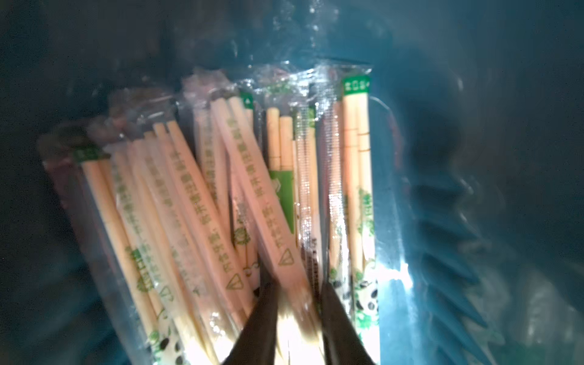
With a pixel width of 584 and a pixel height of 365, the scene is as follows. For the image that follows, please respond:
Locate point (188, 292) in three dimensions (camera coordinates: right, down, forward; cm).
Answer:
(-4.2, 4.3, 8.1)

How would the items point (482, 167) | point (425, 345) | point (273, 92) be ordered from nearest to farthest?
point (482, 167), point (273, 92), point (425, 345)

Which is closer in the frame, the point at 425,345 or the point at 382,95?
the point at 382,95

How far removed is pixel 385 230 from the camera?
9.6 centimetres

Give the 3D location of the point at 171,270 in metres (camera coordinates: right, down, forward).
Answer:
(-0.048, 0.034, 0.080)

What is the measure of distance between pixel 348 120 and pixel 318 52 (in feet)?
0.092

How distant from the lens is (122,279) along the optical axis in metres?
0.081

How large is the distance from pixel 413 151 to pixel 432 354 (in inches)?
3.89

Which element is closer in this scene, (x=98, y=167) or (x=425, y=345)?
(x=98, y=167)

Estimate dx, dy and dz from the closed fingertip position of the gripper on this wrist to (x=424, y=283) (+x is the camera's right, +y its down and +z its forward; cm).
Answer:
(6.4, -0.2, 0.5)

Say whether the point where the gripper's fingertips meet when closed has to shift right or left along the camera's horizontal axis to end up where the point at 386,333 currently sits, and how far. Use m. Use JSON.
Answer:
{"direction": "right", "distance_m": 0.047}

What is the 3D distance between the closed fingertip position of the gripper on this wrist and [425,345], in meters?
0.076

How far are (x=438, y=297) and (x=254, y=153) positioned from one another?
104 mm

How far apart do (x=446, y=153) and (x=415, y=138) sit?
1.3 cm

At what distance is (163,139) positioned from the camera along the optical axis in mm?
79

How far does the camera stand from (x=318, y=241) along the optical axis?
0.088 metres

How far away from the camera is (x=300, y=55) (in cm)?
8.3

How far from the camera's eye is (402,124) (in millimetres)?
87

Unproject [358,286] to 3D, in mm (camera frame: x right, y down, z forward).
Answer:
(28, 44, 87)

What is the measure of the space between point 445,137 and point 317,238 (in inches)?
2.35

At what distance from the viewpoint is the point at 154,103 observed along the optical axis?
0.082 metres

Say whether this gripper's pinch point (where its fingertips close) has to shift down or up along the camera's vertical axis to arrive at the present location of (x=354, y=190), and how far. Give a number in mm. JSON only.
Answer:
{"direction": "up", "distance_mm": 45}

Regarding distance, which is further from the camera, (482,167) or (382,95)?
(382,95)

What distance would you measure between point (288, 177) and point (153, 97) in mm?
63

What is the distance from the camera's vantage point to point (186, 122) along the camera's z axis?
3.26 inches

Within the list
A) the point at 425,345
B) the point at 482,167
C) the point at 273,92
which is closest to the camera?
the point at 482,167

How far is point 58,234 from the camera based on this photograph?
7.4 cm
